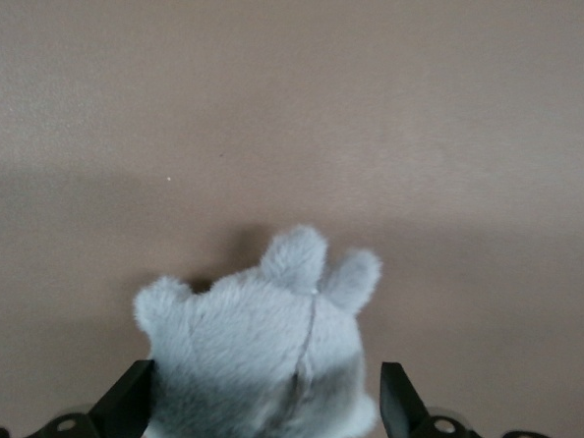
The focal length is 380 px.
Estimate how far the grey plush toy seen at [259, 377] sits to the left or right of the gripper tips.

Left: 0.001 m

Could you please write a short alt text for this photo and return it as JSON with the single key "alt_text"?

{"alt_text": "A fuzzy pale grey plush object between two black gripper fingers, above a plain brownish surface"}

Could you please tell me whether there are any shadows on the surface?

Yes, there are soft shadows.

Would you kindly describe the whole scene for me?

A fuzzy, pale grey plush object with rounded nubs sits at the bottom of the view, between two black gripper fingers. Behind it is a plain brownish surface with soft shadows and a slight sheen.

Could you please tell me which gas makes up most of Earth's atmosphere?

Nitrogen

